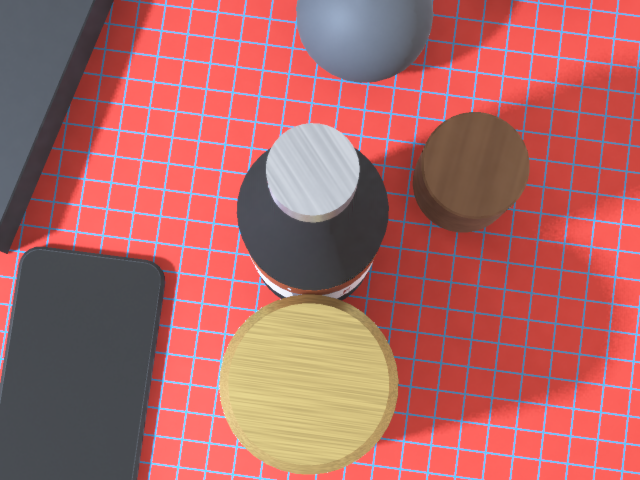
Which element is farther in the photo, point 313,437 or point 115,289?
point 115,289

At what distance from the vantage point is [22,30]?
61.1cm

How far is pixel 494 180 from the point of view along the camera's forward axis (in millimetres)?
583

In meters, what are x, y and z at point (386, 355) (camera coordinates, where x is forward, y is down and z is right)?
(0.518, 0.048, 0.027)

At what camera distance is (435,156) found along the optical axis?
58.4 cm

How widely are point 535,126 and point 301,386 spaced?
208mm

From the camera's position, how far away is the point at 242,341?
1.697 feet

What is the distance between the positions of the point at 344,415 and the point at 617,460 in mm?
178

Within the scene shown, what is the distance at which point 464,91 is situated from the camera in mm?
642

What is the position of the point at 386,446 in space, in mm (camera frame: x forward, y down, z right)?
(621, 102, 33)

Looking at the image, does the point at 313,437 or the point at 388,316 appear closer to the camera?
the point at 313,437

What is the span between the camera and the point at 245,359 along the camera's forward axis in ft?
1.69

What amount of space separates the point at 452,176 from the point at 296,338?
119 mm

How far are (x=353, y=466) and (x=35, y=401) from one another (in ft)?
0.52

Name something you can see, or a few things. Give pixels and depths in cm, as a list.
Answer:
- cylinder [470, 172]: 58.3 cm

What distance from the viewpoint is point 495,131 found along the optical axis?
1.921 feet

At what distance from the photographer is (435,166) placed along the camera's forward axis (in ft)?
1.92

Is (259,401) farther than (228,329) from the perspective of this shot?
No
